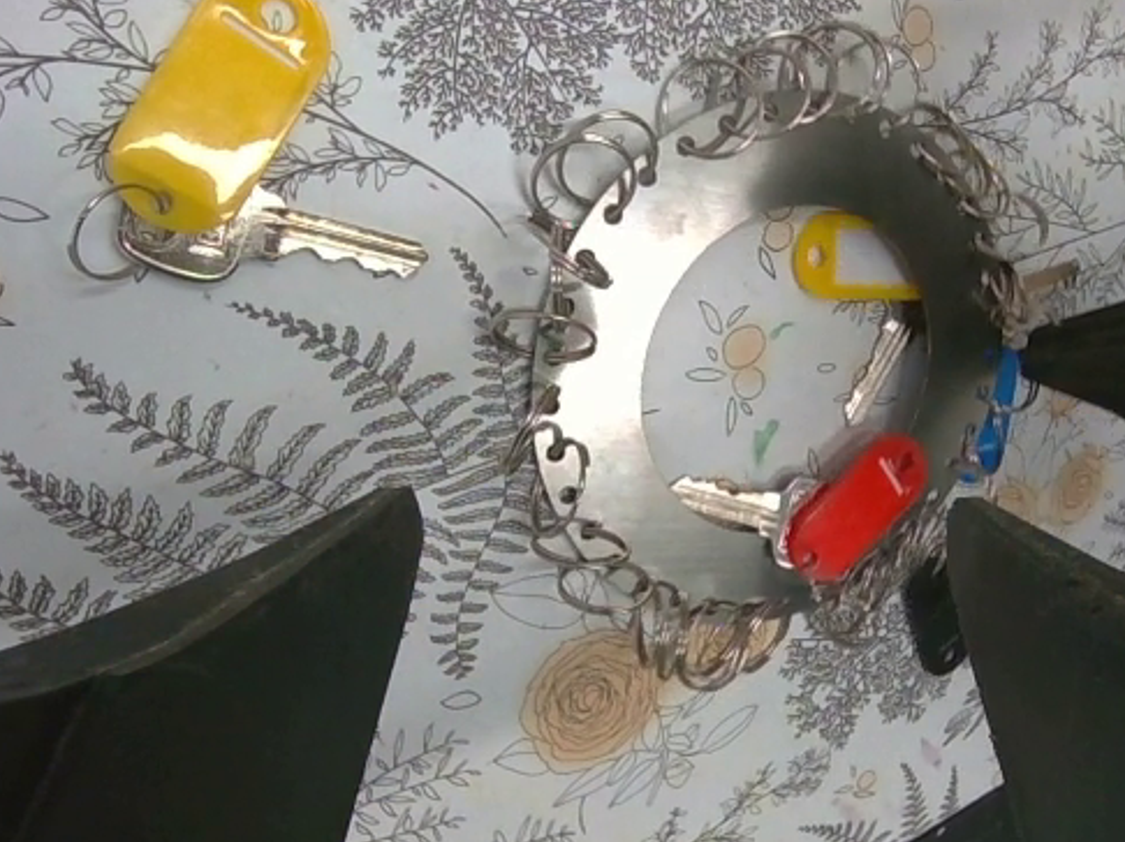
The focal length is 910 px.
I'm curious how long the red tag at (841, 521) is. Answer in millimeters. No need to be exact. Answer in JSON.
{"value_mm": 49}
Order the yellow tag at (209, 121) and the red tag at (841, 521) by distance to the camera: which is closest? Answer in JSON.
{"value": "yellow tag"}
